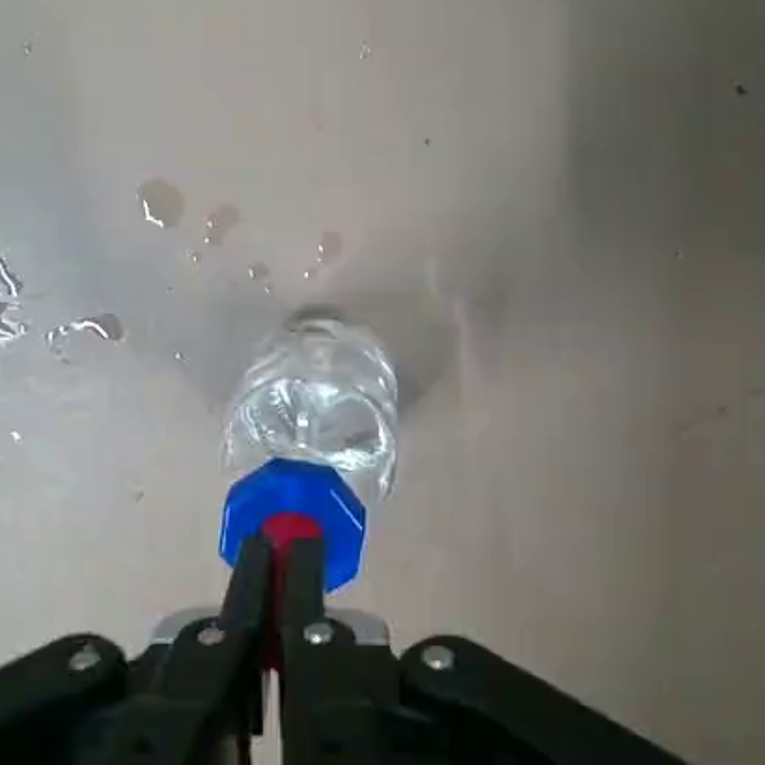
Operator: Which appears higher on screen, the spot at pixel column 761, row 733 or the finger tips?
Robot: the finger tips
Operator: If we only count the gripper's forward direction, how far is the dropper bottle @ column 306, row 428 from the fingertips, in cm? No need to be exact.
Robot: 6
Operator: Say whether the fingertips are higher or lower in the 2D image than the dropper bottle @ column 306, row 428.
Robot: lower
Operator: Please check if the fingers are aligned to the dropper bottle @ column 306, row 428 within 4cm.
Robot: yes
